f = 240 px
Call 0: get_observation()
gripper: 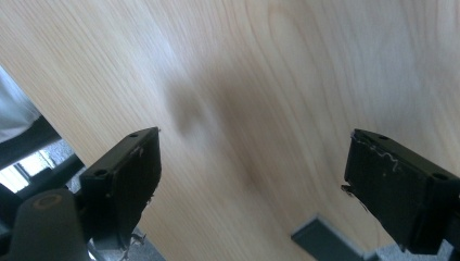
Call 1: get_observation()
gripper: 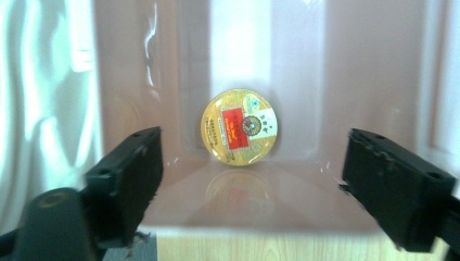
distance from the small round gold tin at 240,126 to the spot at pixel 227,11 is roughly 11 centimetres
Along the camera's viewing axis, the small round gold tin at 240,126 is 21 centimetres out.
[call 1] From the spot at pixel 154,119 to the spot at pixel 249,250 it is 17 centimetres.
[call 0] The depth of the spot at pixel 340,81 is 11 centimetres.
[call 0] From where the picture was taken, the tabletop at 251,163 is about 13 centimetres away.
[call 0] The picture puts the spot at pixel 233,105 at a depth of 12 centimetres.
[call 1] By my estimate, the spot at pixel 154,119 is 24 centimetres from the camera.
